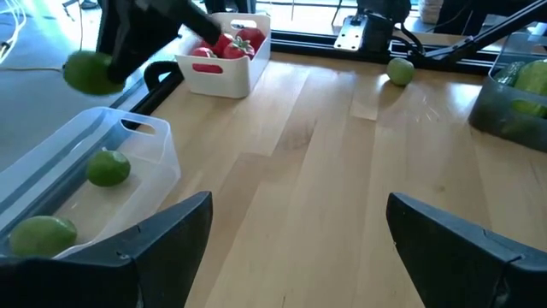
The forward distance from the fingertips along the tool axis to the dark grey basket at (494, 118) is 31.0 centimetres.
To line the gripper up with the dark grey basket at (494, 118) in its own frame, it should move 31.6 centimetres to the right and 3.1 centimetres down.
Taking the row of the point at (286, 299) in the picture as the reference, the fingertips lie above it.
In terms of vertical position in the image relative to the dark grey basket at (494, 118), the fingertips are further down.
